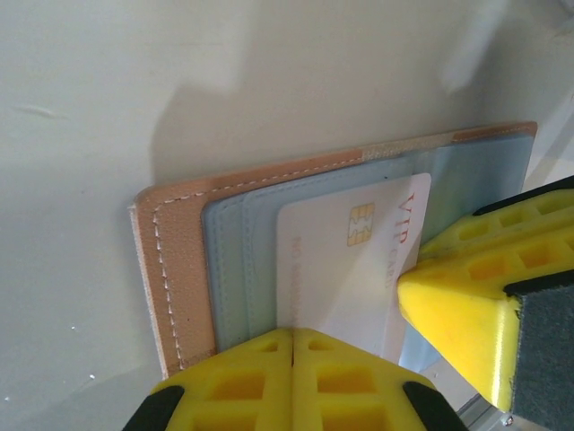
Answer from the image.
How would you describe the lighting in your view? The lighting is rather dim and uneven, with soft shadows and a few brighter patches on the pale surface.
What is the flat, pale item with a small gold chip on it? It is a plastic chip card, like a bank or credit card.
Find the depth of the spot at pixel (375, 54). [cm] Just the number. 8.8
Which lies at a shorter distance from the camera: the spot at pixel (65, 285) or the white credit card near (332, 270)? spot at pixel (65, 285)
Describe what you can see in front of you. An open tan wallet or card holder with visible stitching and pale blue-grey inner pockets lies on a light, plain surface. A whitish card with a gold chip and red lettering sits on the pockets. My yellow gripper fingers, with dark pads, reach in from the bottom and right of the view.
